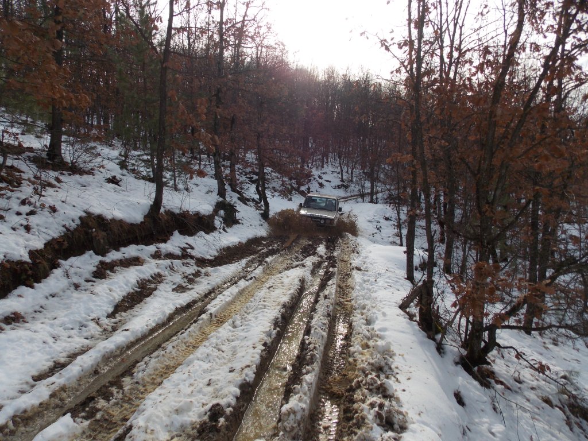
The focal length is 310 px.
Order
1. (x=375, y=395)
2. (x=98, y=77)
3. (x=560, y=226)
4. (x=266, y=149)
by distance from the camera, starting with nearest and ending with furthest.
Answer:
(x=375, y=395)
(x=560, y=226)
(x=98, y=77)
(x=266, y=149)

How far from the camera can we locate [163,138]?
8750mm

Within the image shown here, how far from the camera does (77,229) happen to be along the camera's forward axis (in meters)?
6.48

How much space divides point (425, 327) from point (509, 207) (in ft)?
8.46

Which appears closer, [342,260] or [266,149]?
[342,260]

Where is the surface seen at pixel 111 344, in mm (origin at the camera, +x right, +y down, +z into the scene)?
(-2592, 1762, 4363)

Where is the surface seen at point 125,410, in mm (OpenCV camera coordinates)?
(-1848, 2081, 3377)

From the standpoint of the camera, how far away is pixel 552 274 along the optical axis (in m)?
4.20

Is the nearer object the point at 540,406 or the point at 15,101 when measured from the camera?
the point at 540,406

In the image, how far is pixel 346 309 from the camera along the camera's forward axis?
6684 millimetres

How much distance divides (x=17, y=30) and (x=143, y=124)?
7.30 metres

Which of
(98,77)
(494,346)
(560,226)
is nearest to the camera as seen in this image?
(494,346)

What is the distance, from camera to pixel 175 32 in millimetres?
8391

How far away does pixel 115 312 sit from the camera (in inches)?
213

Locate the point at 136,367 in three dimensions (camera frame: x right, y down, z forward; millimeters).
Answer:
(-2088, 1943, 4078)

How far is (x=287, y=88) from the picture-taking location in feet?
56.5

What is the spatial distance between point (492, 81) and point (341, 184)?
3774cm

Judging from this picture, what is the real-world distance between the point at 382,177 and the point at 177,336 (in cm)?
3960

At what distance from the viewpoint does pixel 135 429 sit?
10.1ft

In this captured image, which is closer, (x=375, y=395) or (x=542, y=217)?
(x=375, y=395)

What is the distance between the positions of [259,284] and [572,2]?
6.89 metres

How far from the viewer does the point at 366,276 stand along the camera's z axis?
28.9 feet

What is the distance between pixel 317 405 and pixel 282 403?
475mm
